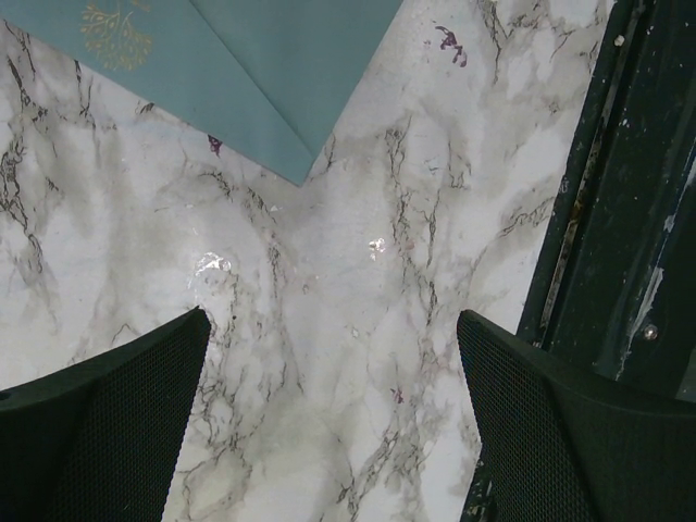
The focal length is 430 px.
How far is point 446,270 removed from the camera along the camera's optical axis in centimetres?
27.1

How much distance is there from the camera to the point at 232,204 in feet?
0.770

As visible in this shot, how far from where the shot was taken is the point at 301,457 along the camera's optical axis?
0.293m

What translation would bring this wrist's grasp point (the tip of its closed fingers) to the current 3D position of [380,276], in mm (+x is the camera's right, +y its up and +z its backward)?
(24, 12, -115)

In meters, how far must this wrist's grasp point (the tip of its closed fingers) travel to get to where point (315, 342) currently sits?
0.124

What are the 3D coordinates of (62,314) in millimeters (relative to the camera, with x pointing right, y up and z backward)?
(-161, -27, -235)

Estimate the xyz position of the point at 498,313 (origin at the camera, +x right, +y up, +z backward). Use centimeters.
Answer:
(9.9, -3.2, -28.8)

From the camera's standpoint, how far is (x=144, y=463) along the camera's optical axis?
4.04 inches

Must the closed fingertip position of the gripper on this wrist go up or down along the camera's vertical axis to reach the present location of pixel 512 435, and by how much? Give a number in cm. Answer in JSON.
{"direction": "down", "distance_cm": 2.1}

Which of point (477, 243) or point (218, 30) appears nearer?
point (218, 30)

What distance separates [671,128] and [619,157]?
37 millimetres

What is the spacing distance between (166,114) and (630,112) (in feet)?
0.897

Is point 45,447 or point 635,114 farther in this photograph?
point 635,114

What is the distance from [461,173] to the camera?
0.832ft

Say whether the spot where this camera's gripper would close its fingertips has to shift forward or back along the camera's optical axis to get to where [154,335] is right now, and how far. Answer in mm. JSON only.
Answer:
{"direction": "back", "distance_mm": 30}

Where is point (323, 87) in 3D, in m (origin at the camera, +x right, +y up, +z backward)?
(-0.015, 0.095, -0.225)

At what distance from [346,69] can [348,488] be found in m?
0.279

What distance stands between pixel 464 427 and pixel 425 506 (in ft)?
0.242

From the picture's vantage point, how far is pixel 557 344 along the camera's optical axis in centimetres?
30.8

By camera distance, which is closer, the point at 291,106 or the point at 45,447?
the point at 45,447

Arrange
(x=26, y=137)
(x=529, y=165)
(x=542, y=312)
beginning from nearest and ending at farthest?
(x=26, y=137), (x=529, y=165), (x=542, y=312)

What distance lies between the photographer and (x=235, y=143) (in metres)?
0.225

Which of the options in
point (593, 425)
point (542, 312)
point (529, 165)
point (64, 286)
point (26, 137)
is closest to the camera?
point (593, 425)

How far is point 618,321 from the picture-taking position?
30.8 cm

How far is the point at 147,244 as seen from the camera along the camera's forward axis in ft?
0.763

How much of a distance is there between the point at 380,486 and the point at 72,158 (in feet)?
0.949

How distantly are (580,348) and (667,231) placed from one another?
0.100 metres
